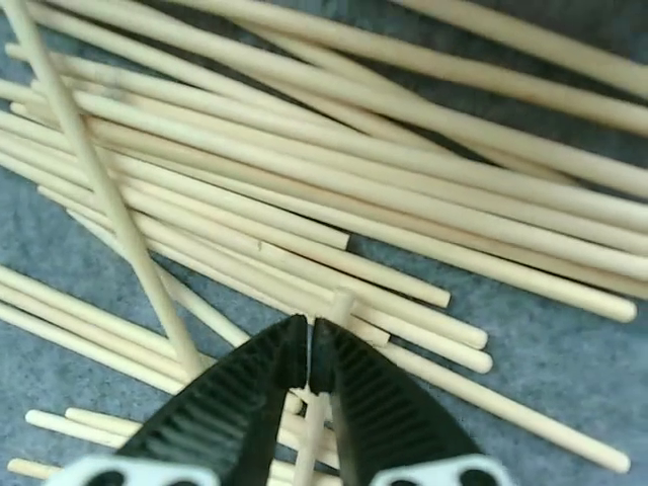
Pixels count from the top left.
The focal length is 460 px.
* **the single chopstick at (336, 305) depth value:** 132 mm
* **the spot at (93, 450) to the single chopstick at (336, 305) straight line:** 128 mm
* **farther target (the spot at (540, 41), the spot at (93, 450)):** the spot at (93, 450)
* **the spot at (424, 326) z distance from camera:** 129 mm
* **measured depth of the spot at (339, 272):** 132 mm
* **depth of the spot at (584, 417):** 126 mm
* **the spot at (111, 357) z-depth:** 165 mm
